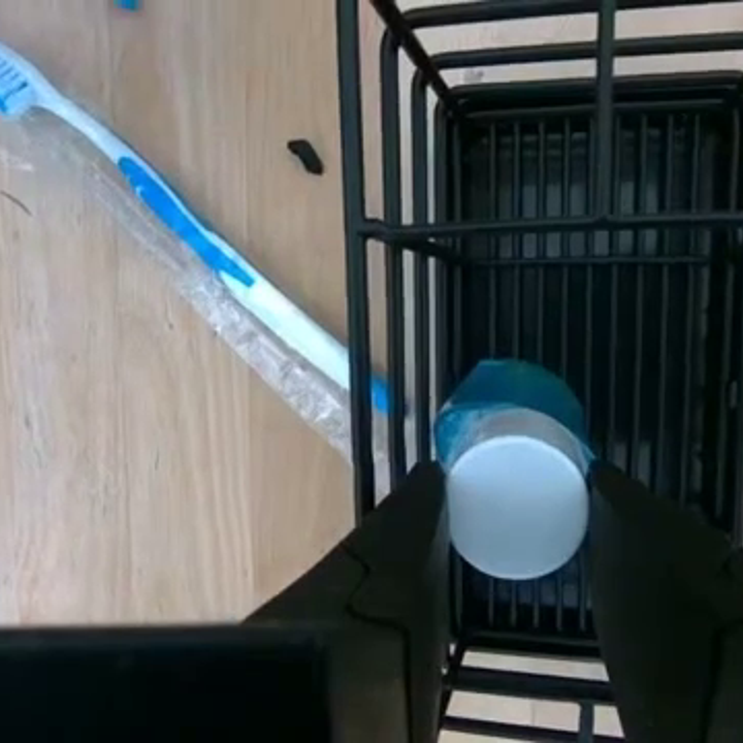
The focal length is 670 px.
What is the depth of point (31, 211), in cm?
20.5
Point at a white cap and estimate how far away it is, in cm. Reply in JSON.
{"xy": [514, 483], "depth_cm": 9.6}
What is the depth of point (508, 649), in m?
0.18
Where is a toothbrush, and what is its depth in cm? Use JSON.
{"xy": [15, 89], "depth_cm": 19.4}
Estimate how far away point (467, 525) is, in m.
0.10
